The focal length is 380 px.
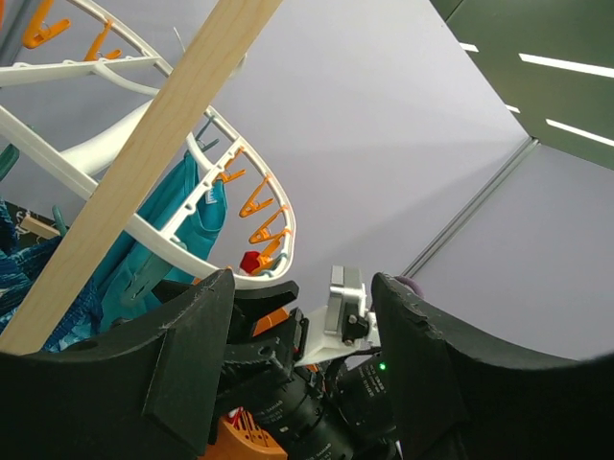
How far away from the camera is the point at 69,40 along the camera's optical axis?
704 millimetres

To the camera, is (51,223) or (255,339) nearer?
(255,339)

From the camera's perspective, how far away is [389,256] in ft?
4.11

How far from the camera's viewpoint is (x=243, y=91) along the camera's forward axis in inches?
33.69

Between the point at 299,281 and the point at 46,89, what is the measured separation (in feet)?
2.62

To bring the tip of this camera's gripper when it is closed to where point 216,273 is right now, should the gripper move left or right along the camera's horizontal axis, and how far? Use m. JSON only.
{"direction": "left", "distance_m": 0.032}

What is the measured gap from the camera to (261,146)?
0.93m

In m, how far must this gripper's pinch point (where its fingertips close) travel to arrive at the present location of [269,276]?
0.21

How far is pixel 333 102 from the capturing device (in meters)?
0.93

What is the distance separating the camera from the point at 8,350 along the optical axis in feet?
0.78

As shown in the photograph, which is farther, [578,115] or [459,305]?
[578,115]

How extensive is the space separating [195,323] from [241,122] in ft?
2.78

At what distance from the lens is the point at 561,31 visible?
235.5 centimetres

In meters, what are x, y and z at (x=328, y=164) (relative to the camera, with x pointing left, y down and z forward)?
(-0.054, -0.187, 1.013)

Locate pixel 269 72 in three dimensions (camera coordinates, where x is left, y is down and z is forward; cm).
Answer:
(9.0, -36.9, 85.3)

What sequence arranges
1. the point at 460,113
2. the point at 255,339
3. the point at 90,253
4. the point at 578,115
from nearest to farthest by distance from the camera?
the point at 90,253
the point at 255,339
the point at 460,113
the point at 578,115

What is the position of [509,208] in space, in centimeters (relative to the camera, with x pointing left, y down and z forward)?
(-63.3, -7.9, 116.7)

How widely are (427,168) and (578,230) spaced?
0.44m

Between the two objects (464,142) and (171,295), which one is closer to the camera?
(171,295)

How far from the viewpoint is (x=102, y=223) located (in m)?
0.22

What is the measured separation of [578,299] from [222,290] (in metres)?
1.08

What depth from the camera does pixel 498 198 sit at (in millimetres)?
1210

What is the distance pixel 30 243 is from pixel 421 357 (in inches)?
34.95

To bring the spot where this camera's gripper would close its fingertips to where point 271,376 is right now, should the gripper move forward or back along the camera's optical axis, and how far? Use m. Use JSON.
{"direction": "forward", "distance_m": 0.087}

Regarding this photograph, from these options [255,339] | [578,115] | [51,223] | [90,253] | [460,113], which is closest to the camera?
[90,253]

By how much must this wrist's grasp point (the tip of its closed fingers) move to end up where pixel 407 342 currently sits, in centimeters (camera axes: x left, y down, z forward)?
(-2.9, 1.1, -4.7)

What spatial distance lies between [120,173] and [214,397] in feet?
0.47
